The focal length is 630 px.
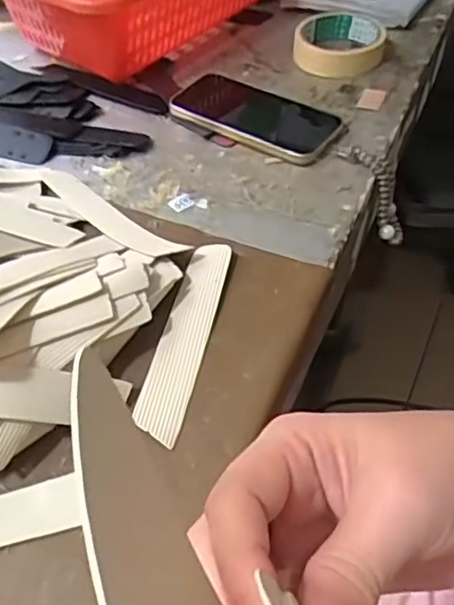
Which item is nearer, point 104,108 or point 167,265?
point 167,265

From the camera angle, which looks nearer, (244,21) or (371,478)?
(371,478)

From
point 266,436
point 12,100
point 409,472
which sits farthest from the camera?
point 12,100

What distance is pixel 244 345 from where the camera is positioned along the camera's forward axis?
443 mm

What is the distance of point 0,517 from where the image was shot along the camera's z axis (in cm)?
35.0

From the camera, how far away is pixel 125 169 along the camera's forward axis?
1.898 feet

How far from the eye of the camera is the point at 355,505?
0.20m

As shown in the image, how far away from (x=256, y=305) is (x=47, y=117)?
307 mm

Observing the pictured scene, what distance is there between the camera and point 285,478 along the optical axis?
20.6 centimetres

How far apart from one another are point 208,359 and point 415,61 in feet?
1.46

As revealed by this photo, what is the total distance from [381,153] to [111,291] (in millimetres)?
298

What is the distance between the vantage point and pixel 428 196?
5.009 feet

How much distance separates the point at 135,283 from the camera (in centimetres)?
43.4

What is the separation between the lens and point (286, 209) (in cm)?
53.9

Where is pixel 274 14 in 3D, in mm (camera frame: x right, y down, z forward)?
(54, -339, 769)

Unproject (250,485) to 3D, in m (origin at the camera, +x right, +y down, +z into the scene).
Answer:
(0.007, 0.058, 0.196)

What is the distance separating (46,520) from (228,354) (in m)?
0.16

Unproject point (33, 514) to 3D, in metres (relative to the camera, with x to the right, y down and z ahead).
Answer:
(-0.112, 0.122, 0.349)

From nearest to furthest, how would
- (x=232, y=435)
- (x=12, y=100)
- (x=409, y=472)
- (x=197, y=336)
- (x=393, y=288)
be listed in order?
(x=409, y=472)
(x=232, y=435)
(x=197, y=336)
(x=12, y=100)
(x=393, y=288)

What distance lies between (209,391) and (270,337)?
61 millimetres

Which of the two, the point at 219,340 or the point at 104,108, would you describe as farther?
the point at 104,108

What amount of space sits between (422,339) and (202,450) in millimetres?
1049

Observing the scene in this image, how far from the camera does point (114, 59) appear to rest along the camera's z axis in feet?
2.17
